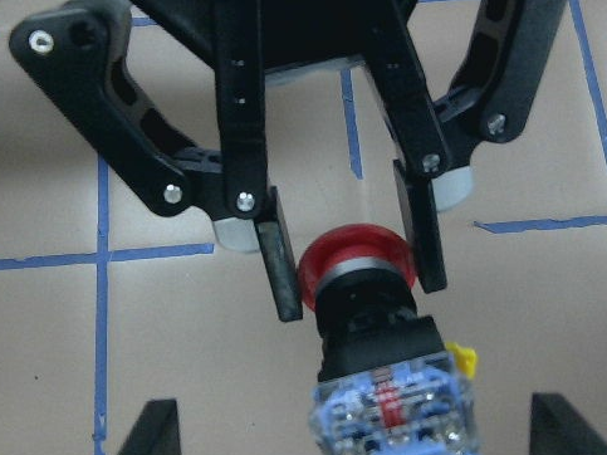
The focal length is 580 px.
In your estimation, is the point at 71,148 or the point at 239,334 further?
the point at 71,148

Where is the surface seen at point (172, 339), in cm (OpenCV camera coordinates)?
(-11.4, 9.8, 51.6)

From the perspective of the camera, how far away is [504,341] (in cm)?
50.7

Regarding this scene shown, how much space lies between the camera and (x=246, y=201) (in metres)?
0.16

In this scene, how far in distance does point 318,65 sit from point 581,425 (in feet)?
0.34

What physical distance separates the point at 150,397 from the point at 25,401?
10.7 centimetres

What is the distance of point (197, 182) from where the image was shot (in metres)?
0.16

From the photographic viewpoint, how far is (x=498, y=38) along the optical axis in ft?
0.51

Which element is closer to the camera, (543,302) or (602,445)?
(602,445)

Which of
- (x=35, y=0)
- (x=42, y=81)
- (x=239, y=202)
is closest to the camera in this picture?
(x=42, y=81)

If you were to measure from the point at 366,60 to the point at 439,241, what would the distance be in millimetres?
63

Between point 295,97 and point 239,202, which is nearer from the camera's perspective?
point 239,202

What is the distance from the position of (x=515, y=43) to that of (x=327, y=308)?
90 mm

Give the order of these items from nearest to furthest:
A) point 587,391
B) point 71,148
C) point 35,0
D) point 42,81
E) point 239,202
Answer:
point 42,81
point 239,202
point 587,391
point 71,148
point 35,0

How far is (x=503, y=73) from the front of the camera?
155mm

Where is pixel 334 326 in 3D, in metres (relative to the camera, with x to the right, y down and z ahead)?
(0.009, 0.028, 0.168)

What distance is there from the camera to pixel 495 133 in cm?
16.3

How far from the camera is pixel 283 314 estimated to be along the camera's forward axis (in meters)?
0.19

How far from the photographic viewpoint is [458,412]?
0.14 meters

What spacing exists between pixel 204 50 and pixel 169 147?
3.6cm

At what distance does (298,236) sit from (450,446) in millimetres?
399

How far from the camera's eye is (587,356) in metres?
0.50

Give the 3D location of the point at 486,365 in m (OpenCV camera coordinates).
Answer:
(0.156, 0.117, 0.503)
